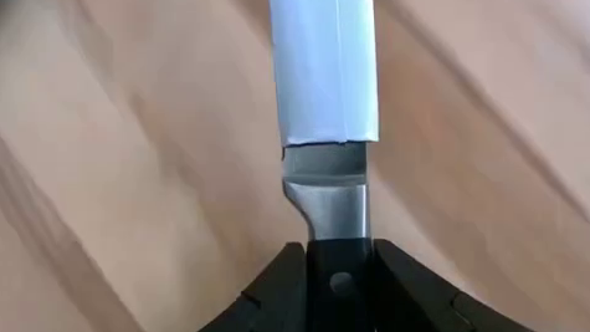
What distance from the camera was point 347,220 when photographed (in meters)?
0.09

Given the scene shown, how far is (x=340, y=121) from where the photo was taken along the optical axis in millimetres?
82

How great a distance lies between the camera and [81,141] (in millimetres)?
138

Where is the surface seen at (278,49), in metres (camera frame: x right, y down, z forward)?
(-0.003, -0.024, 0.084)

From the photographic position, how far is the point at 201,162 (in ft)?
0.44

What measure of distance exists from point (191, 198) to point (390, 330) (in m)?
0.08

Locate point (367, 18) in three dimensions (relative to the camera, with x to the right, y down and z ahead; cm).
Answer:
(1.5, -3.0, 8.3)

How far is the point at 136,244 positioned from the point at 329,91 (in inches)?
3.43

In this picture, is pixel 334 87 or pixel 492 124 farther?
pixel 492 124

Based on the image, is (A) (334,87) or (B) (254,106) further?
(B) (254,106)

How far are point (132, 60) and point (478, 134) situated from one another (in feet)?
0.39

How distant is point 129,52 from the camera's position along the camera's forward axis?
0.14m

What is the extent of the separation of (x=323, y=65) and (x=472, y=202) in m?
0.08

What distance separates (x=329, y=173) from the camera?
0.09 m

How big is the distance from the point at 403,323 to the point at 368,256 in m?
0.02

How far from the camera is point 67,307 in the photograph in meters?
0.13

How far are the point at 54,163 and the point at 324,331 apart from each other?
0.353 feet

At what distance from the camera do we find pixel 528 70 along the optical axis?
0.13 m

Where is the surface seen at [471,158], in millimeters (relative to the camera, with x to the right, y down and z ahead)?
(58, -2, 130)

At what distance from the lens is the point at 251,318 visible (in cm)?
6.4

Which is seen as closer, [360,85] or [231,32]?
[360,85]
